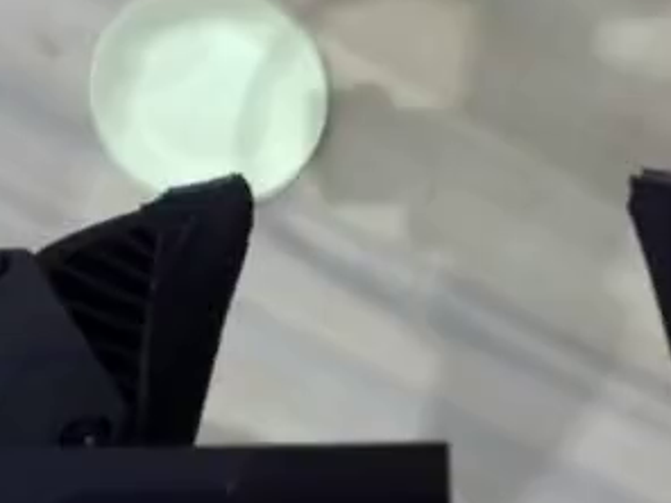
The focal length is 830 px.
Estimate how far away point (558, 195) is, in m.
0.439
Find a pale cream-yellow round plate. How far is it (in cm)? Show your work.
Location: (207, 80)
Endpoints: (91, 75), (328, 95)
Span in the image = √((328 − 91)² + (95 − 75)²) = 238 px
Real span ≈ 11.5 cm
Distance = focal length × real span / span in the image = 830 × 11.5 / 238 = 40.1 cm
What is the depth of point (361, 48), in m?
0.417
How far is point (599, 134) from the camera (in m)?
0.434
